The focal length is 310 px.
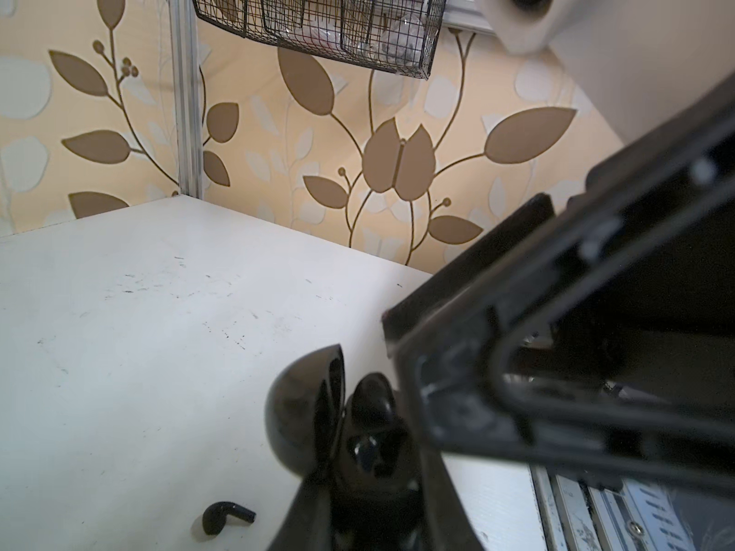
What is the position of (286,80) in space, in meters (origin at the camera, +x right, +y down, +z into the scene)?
(-0.161, -0.368, 0.625)

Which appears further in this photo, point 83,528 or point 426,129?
point 426,129

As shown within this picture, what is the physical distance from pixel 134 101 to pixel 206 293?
0.427 meters

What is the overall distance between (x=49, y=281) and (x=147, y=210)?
250 millimetres

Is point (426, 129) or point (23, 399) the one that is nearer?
point (23, 399)

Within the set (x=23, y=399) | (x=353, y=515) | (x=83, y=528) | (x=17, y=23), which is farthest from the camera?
(x=17, y=23)

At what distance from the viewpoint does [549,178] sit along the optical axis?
562mm

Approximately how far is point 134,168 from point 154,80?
164mm

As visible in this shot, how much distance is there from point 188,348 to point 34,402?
11.1 cm

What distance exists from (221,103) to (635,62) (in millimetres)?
770

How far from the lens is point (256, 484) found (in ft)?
0.768

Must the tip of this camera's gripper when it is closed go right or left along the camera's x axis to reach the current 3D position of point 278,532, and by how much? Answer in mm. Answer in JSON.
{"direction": "left", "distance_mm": 19}

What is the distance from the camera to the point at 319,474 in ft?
0.214

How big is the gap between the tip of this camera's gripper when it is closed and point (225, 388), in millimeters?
253

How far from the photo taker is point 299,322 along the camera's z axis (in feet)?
1.332

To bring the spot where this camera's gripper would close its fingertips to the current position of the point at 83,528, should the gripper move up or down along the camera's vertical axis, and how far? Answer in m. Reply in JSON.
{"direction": "down", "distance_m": 0.094}

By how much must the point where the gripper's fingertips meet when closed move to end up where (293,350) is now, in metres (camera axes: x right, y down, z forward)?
(-0.088, 0.031, 0.266)

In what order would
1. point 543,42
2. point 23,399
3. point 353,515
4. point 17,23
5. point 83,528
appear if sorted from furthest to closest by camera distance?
1. point 17,23
2. point 23,399
3. point 83,528
4. point 543,42
5. point 353,515

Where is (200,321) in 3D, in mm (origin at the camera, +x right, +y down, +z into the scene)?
(-196, 51, 370)

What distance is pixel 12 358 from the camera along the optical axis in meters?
0.284

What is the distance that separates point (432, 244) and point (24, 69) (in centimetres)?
68.3

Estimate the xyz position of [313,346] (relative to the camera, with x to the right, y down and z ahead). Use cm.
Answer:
(-6.4, 8.0, 37.3)

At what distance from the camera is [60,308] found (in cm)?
34.4

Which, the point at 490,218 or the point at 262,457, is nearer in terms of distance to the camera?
the point at 262,457

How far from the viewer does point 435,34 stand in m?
0.478

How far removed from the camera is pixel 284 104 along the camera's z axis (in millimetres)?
642

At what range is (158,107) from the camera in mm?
631
